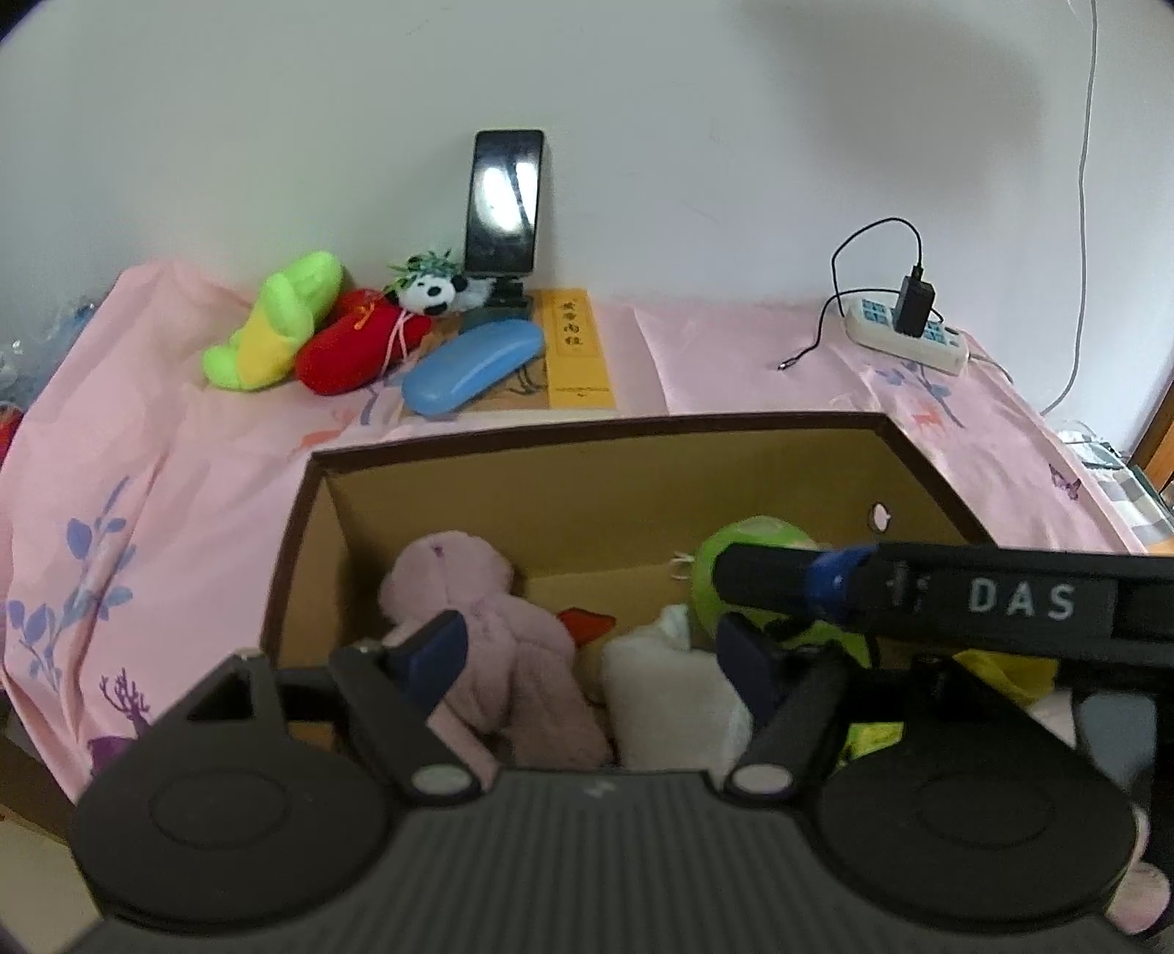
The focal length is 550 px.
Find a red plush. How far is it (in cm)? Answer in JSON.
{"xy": [356, 342], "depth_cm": 44.3}
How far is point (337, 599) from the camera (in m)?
0.23
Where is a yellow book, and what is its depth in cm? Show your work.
Position in the image: (577, 349)
Edges: (544, 355), (602, 347)
Apparent span = √((602 − 544)² + (355 − 347)²) = 59 px
Actual span ≈ 5.6 cm
Depth = focal length × actual span ÷ apparent span = 550 × 5.6 ÷ 59 = 52.2 cm
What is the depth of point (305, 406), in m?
0.43
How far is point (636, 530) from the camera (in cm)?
30.5
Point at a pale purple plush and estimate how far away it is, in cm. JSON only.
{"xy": [485, 632], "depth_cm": 22.8}
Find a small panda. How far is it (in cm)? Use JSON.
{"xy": [434, 290], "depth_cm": 47.6}
